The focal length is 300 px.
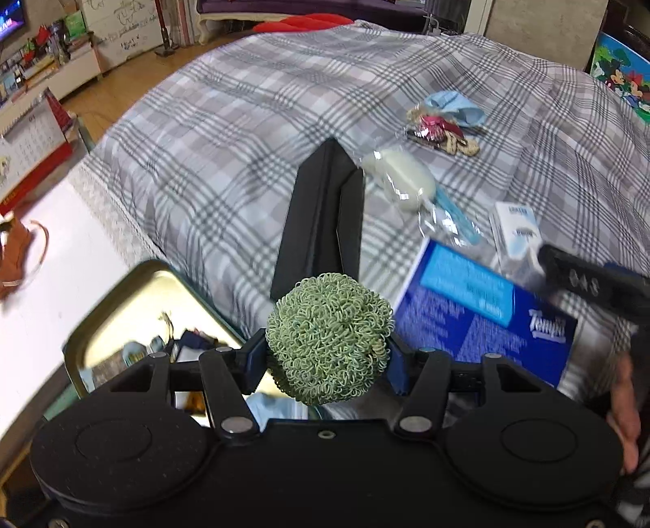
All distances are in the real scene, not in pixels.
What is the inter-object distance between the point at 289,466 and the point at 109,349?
0.371 m

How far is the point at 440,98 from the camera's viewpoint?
1.194 ft

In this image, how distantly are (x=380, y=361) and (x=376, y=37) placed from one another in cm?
72.2

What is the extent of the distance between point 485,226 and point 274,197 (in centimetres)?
23.3

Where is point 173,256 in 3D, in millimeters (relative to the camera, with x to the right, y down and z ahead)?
(-198, -12, 352)

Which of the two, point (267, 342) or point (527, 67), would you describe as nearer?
point (267, 342)

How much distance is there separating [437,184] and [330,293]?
0.793 ft

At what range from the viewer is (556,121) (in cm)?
44.3

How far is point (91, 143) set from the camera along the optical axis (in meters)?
0.613

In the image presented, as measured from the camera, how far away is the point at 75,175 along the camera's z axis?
0.463 m

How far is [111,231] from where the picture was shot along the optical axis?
40.1 cm

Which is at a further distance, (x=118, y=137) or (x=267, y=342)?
(x=118, y=137)

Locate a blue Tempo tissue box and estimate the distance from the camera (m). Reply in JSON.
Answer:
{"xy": [488, 309], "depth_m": 0.196}

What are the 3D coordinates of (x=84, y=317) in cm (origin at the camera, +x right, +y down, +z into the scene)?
(-30.5, 6.5, 28.5)

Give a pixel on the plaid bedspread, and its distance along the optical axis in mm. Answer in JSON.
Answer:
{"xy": [244, 122], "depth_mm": 380}

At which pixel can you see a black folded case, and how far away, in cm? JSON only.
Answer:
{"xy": [321, 211], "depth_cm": 24.9}

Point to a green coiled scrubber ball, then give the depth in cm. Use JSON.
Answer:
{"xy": [329, 339], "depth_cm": 12.0}

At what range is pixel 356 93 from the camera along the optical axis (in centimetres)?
40.1

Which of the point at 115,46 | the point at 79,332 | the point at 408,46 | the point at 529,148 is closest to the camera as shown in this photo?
the point at 79,332

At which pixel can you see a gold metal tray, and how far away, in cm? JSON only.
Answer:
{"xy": [122, 301], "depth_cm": 32.5}

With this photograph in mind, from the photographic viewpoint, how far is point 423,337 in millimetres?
196

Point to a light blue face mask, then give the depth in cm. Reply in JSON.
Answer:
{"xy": [459, 106], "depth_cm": 36.0}

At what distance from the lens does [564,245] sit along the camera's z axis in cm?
28.6
